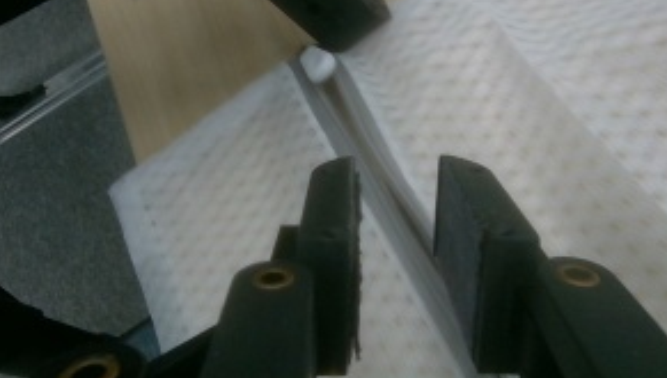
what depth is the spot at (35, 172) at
Approx. 1070mm
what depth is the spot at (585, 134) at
Approx. 147mm
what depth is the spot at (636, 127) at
Approx. 143mm
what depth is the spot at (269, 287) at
Approx. 68mm
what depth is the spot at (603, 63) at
Approx. 152mm
